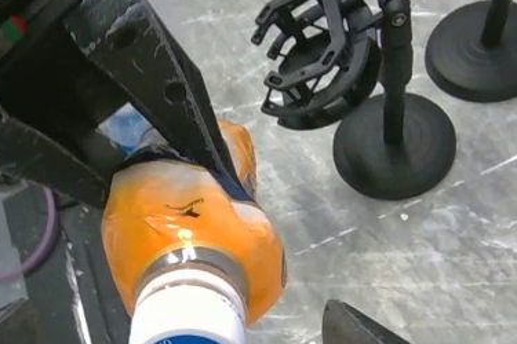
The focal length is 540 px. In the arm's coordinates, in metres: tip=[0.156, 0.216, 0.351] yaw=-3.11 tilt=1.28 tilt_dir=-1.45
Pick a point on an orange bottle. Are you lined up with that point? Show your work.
Orange bottle: pixel (193, 246)
Spot straight below the gripper: (179, 310)
Gap right in the image: about 0.004 m
Gap up in the image: about 0.019 m
Image right, in the arm's axes = (cos(yaw), sin(yaw)) = (cos(-3.11), sin(-3.11)) = (-1.000, -0.032)
Image up, in the arm's axes = (-sin(yaw), cos(yaw)) = (0.032, -1.000)
Move = gap right * image right + gap up * image up = 0.004 * (-1.000, -0.032) + 0.019 * (0.032, -1.000) = (-0.003, -0.019) m
Goal = tip + move = (0.156, 0.216) + (-0.003, -0.019) = (0.153, 0.197) m
Length of the move = sqrt((-0.003)^2 + (-0.019)^2) = 0.019 m
Lined up (within 0.02 m)? 0.019 < 0.02, so yes
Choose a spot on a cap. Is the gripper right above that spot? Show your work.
Cap: pixel (186, 322)
Spot straight below the gripper: (179, 310)
Gap right in the image: about 0.007 m
Gap up in the image: about -0.007 m
Image right, in the arm's axes = (cos(yaw), sin(yaw)) = (cos(-3.11), sin(-3.11)) = (-1.000, -0.032)
Image up, in the arm's axes = (-sin(yaw), cos(yaw)) = (0.032, -1.000)
Move = gap right * image right + gap up * image up = 0.007 * (-1.000, -0.032) + (-0.007) * (0.032, -1.000) = (-0.007, 0.007) m
Goal = tip + move = (0.156, 0.216) + (-0.007, 0.007) = (0.149, 0.223) m
Length of the move = sqrt((-0.007)^2 + 0.007^2) = 0.010 m
Lined up (within 0.02 m)? 0.010 < 0.02, so yes
